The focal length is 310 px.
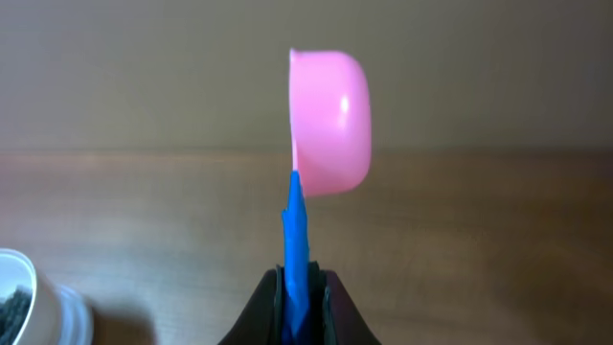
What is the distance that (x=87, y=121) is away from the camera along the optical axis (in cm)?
51.3

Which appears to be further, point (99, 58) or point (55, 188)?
point (55, 188)

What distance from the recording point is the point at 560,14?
30.6 centimetres

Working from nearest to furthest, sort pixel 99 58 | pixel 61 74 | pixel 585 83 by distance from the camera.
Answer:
pixel 585 83
pixel 99 58
pixel 61 74

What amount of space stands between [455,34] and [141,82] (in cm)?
41.0

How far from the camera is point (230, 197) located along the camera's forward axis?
1.473ft

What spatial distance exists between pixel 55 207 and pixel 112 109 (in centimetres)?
17.8

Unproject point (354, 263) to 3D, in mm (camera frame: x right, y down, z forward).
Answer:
(60, 107, 364)

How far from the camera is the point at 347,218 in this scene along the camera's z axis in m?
0.402

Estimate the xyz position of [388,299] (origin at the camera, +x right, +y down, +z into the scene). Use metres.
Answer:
(0.092, 0.137, 0.333)

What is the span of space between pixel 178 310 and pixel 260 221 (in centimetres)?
14.1

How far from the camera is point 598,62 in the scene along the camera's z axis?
0.338m

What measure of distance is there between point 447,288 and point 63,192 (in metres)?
0.581

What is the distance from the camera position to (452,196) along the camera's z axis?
1.318 ft

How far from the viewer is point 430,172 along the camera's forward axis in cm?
43.1

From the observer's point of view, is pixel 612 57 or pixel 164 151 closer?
pixel 612 57

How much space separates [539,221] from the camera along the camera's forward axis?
364mm
